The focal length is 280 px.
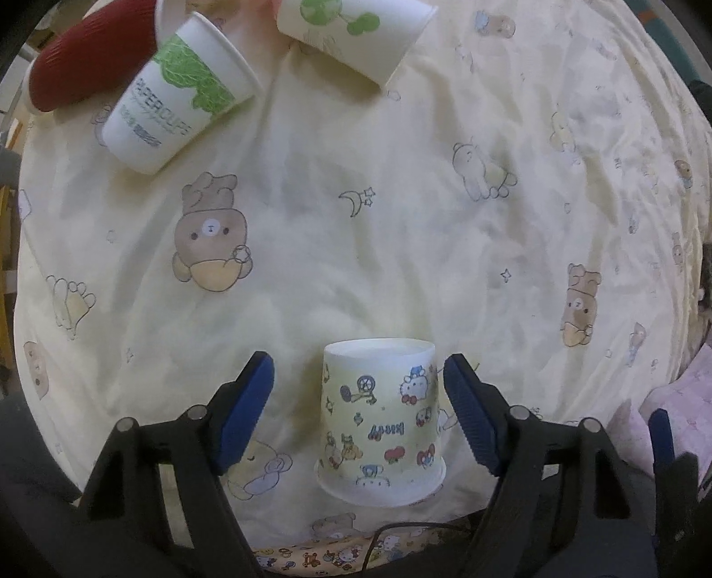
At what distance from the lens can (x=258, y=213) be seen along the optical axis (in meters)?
0.146

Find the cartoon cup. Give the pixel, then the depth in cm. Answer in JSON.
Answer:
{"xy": [382, 422], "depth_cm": 10.1}

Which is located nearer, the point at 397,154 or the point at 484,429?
the point at 484,429

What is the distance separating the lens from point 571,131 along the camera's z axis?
167 millimetres

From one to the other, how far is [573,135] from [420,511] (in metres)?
0.365

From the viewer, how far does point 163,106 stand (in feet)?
0.287

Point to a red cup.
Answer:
[88,56]

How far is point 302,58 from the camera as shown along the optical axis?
0.136 metres

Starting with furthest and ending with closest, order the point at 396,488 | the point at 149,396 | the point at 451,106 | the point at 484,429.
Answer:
the point at 451,106, the point at 149,396, the point at 396,488, the point at 484,429

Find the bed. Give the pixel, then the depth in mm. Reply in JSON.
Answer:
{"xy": [401, 186], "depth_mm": 155}

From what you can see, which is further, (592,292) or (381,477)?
(592,292)

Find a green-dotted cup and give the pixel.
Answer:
(352, 32)

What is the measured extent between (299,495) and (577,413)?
252mm

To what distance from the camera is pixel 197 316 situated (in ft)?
0.464

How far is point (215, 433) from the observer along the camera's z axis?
0.207 feet

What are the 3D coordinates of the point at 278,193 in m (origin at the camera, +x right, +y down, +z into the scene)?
(-0.044, -0.054, 0.147)

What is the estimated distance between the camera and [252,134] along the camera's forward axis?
140 mm

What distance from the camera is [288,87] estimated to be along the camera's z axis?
0.455 ft

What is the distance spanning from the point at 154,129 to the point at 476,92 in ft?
0.700

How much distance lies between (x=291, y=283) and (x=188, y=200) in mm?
82

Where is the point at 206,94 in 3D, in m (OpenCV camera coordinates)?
(-0.074, -0.095, 0.096)
